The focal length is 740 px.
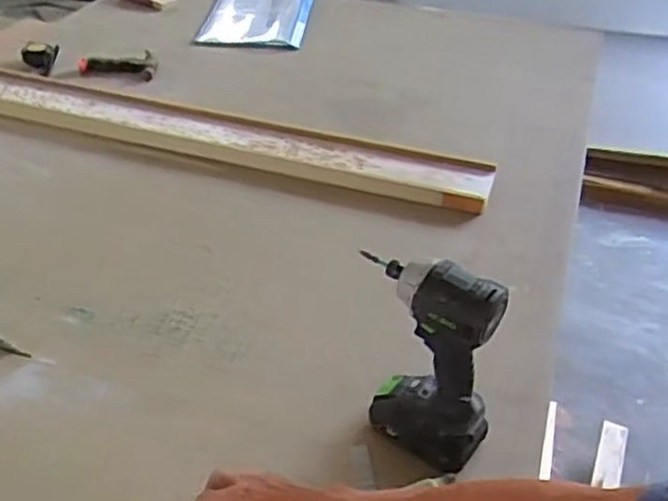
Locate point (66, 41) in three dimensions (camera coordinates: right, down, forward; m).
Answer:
(-0.564, -0.442, 1.558)

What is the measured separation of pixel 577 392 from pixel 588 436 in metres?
0.115

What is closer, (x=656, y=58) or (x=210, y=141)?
(x=210, y=141)

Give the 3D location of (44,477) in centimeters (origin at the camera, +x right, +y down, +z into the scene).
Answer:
(-29.5, 23.2, 75.6)

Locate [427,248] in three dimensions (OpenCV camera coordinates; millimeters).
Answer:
(138, -3, 1078)

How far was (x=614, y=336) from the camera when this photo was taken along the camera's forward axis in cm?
194.1

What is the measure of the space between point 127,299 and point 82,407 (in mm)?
179

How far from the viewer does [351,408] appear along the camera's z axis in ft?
2.781

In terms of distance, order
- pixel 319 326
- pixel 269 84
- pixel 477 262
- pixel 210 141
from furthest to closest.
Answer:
1. pixel 269 84
2. pixel 210 141
3. pixel 477 262
4. pixel 319 326

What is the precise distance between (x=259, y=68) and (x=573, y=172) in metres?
0.699

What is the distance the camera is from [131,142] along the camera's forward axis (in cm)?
127.0

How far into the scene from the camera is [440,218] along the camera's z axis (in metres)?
1.117

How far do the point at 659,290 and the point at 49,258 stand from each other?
164.4 cm

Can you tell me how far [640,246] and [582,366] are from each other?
1.581 ft

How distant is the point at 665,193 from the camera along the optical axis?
7.347 feet

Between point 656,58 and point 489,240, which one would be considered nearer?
point 489,240

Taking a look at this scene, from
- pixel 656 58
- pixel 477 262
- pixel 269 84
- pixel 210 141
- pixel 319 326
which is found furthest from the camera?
pixel 656 58

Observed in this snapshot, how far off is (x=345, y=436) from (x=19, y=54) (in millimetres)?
1088

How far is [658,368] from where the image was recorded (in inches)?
72.74

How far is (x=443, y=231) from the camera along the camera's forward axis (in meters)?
1.101

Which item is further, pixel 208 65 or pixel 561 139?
pixel 208 65

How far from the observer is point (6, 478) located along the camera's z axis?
0.753 meters

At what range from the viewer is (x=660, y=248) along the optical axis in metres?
2.118
